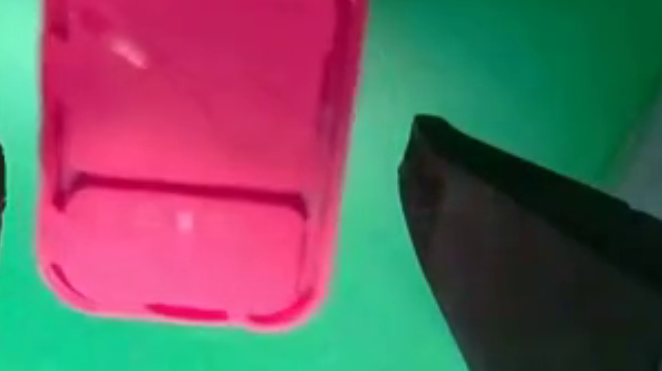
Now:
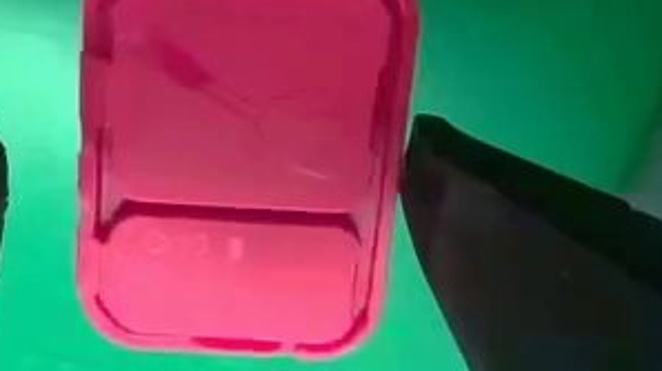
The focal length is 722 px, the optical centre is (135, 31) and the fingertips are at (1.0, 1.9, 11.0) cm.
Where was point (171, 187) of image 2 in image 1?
[125, 162]
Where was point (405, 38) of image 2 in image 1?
[352, 25]
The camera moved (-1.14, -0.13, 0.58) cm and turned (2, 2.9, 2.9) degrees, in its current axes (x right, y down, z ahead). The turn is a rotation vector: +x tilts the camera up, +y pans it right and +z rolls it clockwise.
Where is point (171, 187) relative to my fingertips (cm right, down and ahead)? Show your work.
In image 1: (125, 162)
Lens distortion: small
With the camera's turn undone = (125, 162) rotated by (-2, -2.9, -2.9) degrees = (96, 190)
Shift in x = 96 - 171 = -75 px
Pixels from centre = 96 - 135 = -39 px
Depth = (focal length * move right - pixels from centre * move ahead) / shift = (722 * (-1.14) - (-39) * 0.58) / (-75) = (-823.08 - (-22.62)) / (-75) = -800.46 / (-75) = 10.7 cm
Right of the camera = (x - centre x) * depth / focal length = (171 - 135) * 10.7 / 722 = 0.5 cm
Down from the camera = (y - centre y) * depth / focal length = (187 - 31) * 10.7 / 722 = 2.3 cm
Offset = (right, down, depth) - fingertips = (0.5, 2.3, 10.7) - (1.0, 1.9, 11.0) = (-0.5, 0.4, -0.3) cm
Between the fingers? yes
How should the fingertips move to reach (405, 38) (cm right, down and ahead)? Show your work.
In image 1: (352, 25)
Lens distortion: small
With the camera's turn undone = (352, 25) rotated by (-2, -2.9, -2.9) degrees = (313, 40)
Shift in x = 313 - 405 = -92 px
Pixels from centre = 313 - 135 = 178 px
Depth = (focal length * move right - pixels from centre * move ahead) / shift = (722 * (-1.14) - 178 * 0.58) / (-92) = (-823.08 - 103.24) / (-92) = -926.32 / (-92) = 10.1 cm
Right of the camera = (x - centre x) * depth / focal length = (405 - 135) * 10.1 / 722 = 3.8 cm
Down from the camera = (y - centre y) * depth / focal length = (38 - 31) * 10.1 / 722 = 0.1 cm
Offset = (right, down, depth) - fingertips = (3.8, 0.1, 10.1) - (1.0, 1.9, 11.0) = (2.8, -1.8, -0.9) cm
Between the fingers? no
